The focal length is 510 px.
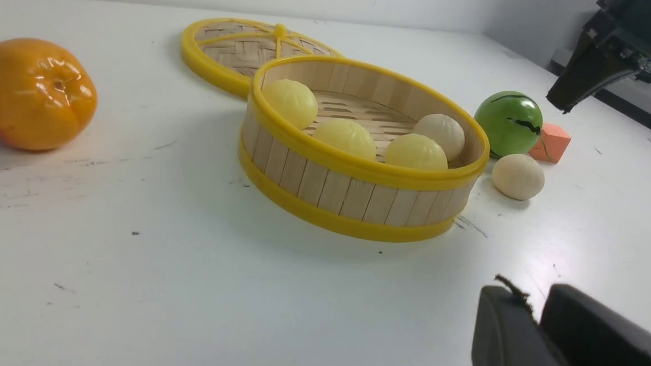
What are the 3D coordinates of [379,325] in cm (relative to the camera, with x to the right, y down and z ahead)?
(3.6, 9.3, 33.1)

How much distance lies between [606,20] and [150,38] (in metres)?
0.482

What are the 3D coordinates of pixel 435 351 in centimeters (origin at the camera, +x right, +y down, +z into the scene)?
(7.0, 10.8, 32.5)

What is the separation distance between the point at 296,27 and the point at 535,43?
2.370 ft

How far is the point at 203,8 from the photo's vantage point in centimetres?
76.5

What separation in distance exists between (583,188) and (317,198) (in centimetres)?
36.7

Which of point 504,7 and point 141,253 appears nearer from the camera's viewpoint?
point 141,253

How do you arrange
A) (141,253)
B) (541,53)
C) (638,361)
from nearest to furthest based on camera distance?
(638,361) → (141,253) → (541,53)

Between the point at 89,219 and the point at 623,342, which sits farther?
the point at 89,219

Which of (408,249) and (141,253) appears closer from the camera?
(141,253)

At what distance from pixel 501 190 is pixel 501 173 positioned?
0.062ft

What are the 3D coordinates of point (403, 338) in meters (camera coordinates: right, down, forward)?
(0.050, 0.100, 0.327)

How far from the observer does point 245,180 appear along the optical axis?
42.5cm

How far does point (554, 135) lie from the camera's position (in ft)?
1.997

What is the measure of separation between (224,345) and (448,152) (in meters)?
0.279

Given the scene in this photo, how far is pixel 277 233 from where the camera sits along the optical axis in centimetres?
38.0

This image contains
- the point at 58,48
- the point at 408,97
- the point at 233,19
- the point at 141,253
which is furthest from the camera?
the point at 233,19

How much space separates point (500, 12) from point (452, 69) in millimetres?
365

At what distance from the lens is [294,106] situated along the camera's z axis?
17.52 inches

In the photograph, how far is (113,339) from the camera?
272 mm

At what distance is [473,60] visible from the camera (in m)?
0.939

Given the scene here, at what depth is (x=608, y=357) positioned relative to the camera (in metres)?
0.088

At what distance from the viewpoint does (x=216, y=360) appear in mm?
278
